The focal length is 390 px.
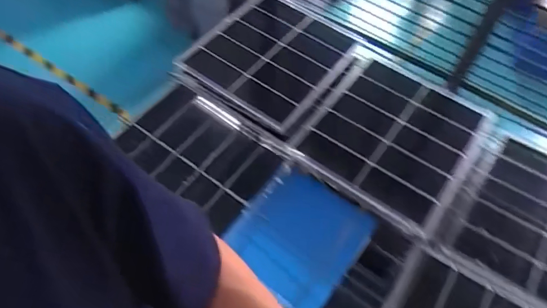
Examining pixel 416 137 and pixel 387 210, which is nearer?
pixel 387 210

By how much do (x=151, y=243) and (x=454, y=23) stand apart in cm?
74.4

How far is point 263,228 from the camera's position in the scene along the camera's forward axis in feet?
2.269

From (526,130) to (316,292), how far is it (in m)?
0.582

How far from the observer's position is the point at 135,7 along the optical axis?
2.588 metres

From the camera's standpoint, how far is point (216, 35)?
0.913 meters

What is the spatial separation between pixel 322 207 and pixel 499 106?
1.535 feet

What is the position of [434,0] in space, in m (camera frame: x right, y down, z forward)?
(0.318, -0.303, 0.756)

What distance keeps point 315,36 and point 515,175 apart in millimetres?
541

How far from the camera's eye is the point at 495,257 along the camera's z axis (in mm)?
655

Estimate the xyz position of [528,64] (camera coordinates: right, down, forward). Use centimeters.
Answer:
(48.7, -17.2, 72.2)

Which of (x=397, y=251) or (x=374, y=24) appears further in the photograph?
(x=374, y=24)

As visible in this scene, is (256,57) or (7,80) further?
(256,57)

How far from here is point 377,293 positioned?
0.751 m

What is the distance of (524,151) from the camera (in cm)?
75.0

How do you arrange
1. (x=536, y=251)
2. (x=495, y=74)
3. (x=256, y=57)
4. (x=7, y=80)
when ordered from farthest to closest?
(x=256, y=57)
(x=495, y=74)
(x=536, y=251)
(x=7, y=80)

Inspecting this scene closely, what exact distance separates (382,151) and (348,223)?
158mm

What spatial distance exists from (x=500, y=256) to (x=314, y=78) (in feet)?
1.638

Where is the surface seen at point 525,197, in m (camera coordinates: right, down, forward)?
(0.469, 0.081, 0.697)

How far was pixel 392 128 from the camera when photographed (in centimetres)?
75.9

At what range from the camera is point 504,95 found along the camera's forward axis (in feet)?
2.612

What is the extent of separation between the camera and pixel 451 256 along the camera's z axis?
0.643 metres

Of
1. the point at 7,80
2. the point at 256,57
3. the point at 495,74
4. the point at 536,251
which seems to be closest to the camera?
the point at 7,80
